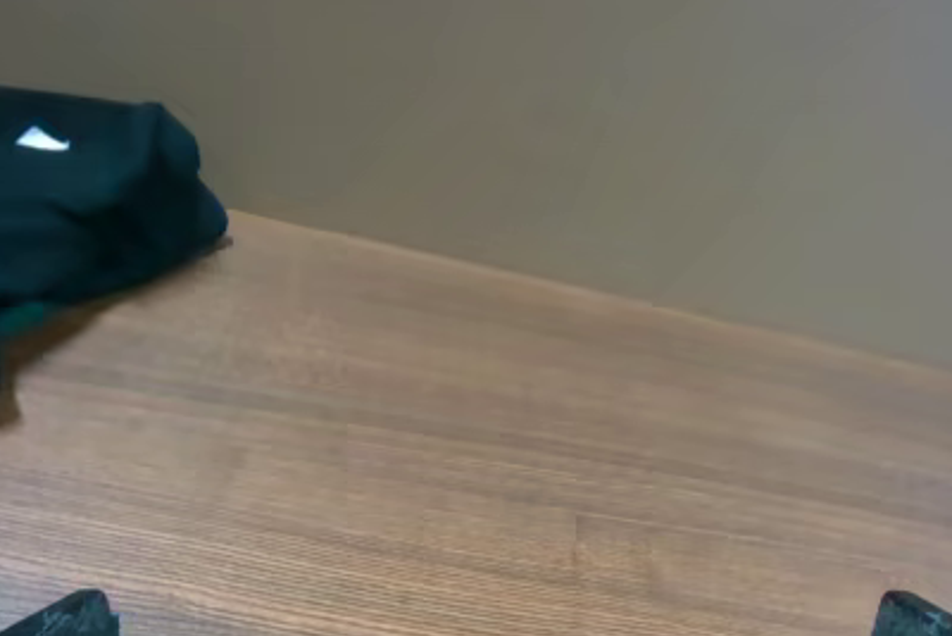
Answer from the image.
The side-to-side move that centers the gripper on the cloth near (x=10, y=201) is 27.2 centimetres to the left.
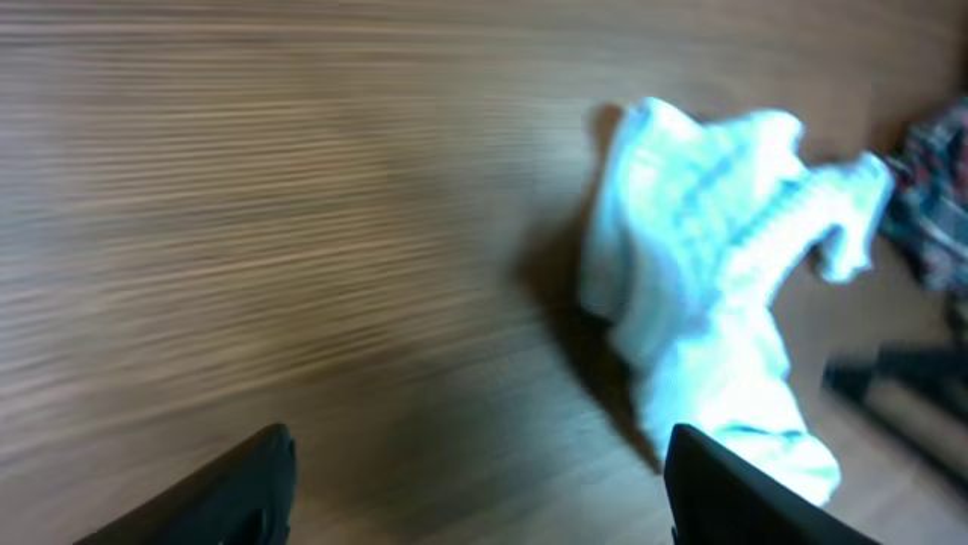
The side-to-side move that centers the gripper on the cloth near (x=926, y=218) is 29.5 centimetres to the right.
